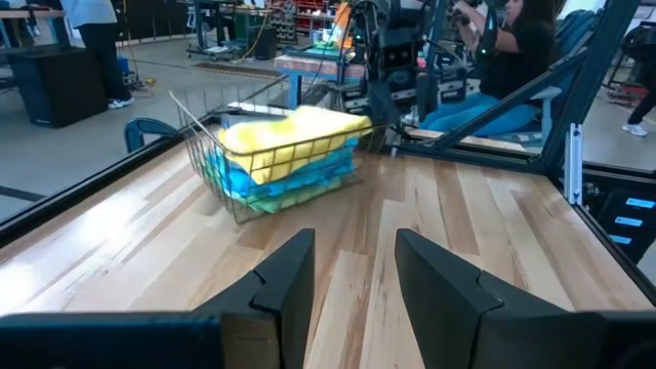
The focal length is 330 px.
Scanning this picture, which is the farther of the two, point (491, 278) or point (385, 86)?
point (385, 86)

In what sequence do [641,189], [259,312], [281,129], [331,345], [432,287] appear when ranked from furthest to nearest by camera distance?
[641,189]
[281,129]
[331,345]
[432,287]
[259,312]

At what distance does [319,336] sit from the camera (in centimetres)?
30.1

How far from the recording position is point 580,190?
572mm

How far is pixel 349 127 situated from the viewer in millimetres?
491

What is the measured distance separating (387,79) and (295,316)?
0.47 m

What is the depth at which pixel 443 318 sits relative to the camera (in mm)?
73

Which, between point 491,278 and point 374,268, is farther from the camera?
point 374,268

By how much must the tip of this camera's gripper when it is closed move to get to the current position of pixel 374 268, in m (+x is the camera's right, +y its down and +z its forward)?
(0.042, 0.075, 0.278)

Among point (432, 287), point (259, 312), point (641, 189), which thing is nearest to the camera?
point (259, 312)

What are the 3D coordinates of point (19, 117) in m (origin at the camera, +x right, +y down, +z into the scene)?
(-2.706, -0.613, 2.866)

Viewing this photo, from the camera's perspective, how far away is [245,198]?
442 mm

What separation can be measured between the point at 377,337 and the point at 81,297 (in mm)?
284

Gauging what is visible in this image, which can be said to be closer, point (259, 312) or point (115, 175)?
point (259, 312)

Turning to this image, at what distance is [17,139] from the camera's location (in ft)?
8.18

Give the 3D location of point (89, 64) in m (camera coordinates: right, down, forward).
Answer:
(-2.091, -1.074, 2.853)

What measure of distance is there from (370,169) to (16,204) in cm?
215.0

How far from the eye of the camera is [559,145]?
2.049 feet

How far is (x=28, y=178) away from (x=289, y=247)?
2.70 meters

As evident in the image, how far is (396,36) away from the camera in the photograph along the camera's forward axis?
483 mm

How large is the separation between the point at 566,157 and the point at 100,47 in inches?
140.15

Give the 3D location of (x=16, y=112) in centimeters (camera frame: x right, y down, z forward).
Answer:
(-281.7, -67.8, 295.5)

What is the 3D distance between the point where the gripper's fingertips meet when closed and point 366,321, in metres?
0.24

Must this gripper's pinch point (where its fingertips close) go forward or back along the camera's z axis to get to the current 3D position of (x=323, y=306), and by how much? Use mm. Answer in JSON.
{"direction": "forward", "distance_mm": 222}

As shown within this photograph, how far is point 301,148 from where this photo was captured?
44.2cm

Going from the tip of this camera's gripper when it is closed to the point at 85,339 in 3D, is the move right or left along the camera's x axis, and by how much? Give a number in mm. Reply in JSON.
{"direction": "left", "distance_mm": 36}

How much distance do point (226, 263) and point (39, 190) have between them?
2242 mm
